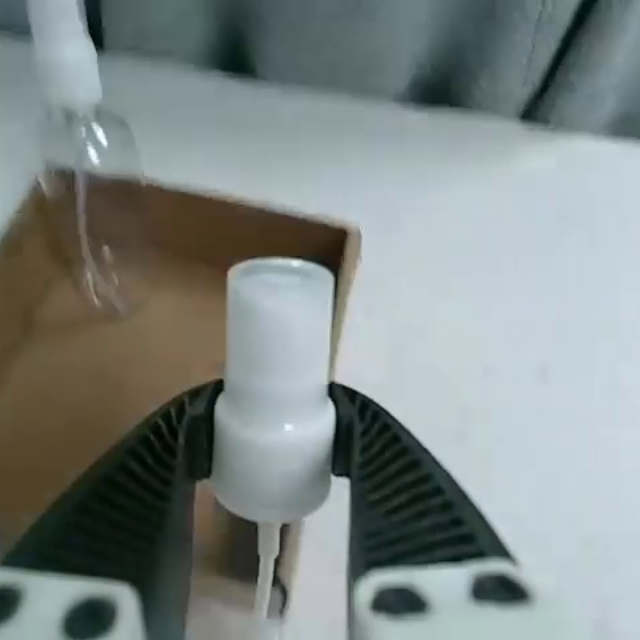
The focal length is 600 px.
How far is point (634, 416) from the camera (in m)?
0.323
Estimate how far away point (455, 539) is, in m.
0.086
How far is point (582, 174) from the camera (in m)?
0.429
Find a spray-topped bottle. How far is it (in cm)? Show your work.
Location: (87, 143)
Edge pixels: (44, 160), (136, 153)
Size in the image = √((136 - 44)² + (160 - 153)²) = 92 px
True size ≈ 3.8 cm
Depth = focal length × true size / size in the image = 600 × 3.8 / 92 = 24.8 cm
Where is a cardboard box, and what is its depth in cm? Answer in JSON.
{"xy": [31, 383], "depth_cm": 28.9}
